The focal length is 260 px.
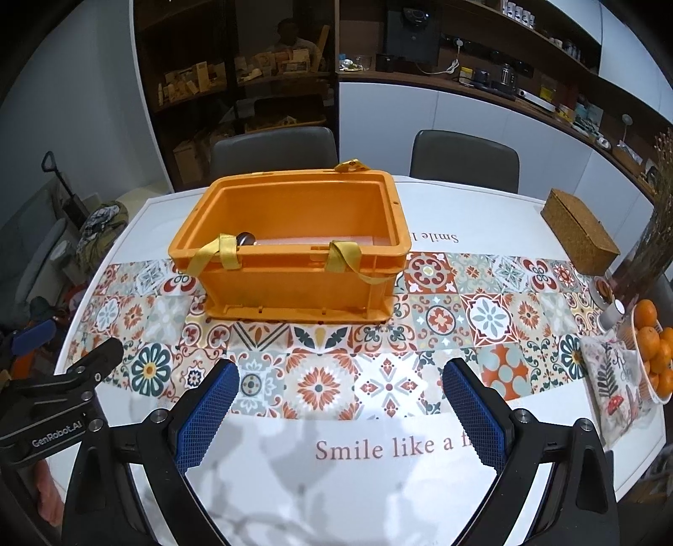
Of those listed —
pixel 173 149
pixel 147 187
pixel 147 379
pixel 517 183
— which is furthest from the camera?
pixel 147 187

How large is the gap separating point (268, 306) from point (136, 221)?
0.584m

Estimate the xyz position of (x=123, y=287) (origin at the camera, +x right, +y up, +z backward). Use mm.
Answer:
(-474, 3, -419)

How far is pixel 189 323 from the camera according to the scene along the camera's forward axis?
0.372m

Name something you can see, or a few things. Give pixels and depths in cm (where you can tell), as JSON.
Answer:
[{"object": "woven box", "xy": [581, 237]}, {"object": "small jar", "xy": [612, 312]}, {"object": "orange plastic crate", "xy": [294, 285], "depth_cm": 32.3}, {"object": "patterned cloth", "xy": [610, 386]}]

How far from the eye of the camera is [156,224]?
1.812 ft

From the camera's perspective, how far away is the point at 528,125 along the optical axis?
0.804 m

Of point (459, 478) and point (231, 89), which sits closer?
point (459, 478)

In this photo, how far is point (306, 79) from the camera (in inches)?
44.08

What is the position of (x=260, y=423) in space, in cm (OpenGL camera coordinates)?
(-10.1, -16.9, -28.6)

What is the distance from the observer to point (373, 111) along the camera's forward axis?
813 millimetres

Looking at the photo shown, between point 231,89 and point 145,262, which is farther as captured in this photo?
point 231,89

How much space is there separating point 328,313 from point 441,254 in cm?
25.4

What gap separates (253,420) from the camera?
0.288 metres

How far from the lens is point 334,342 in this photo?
35.9 cm

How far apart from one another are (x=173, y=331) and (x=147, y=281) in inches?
6.53

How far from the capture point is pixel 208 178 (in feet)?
3.723

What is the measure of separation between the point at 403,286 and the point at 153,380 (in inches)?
17.06
